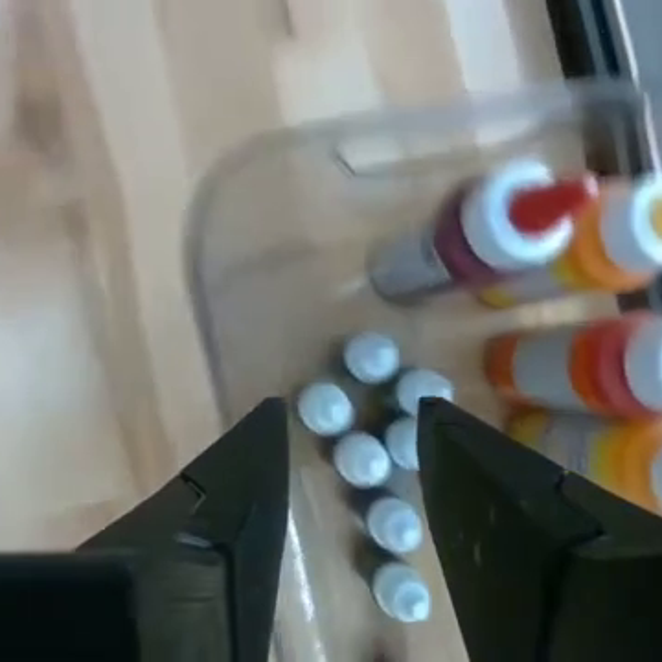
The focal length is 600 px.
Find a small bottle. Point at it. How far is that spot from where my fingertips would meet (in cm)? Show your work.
Where the fingertips would meet: at (365, 432), depth ≈ 10.9 cm
Small bottle: at (398, 585), depth ≈ 22.8 cm
Forward = object depth − fingertip depth = 22.8 − 10.9 = 11.9 cm
Right of the fingertips ≈ 2.4 cm
Down from the fingertips ≈ 8.0 cm
Straight-line distance = √(forward² + right² + down²) = √(11.9² + 2.4² + 8.0²) = 14.5 cm
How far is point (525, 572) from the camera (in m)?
0.069
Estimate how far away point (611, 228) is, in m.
0.184
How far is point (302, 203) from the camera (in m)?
0.258
